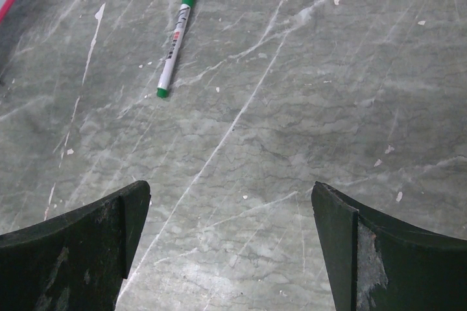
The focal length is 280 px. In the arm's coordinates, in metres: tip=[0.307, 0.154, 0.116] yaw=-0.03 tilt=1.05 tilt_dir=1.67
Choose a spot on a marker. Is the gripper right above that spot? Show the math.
Marker: pixel (183, 19)
Where the gripper would land: (262, 194)
Gap right in the picture ≈ -0.077 m
Gap up in the picture ≈ 0.179 m
Picture right, in the arm's axes = (cos(yaw), sin(yaw)) = (cos(-0.03), sin(-0.03)) = (1.000, -0.030)
Picture up, in the arm's axes = (-sin(yaw), cos(yaw)) = (0.030, 1.000)
Move = gap right · picture right + gap up · picture up = -0.077 · (1.000, -0.030) + 0.179 · (0.030, 1.000) = (-0.072, 0.181) m
Target = tip + move = (0.307, 0.154) + (-0.072, 0.181) = (0.235, 0.335) m
Length of the move = √((-0.072)² + 0.181²) = 0.195 m
Lined up (within 0.02 m)? 0.195 ≥ 0.02, so no
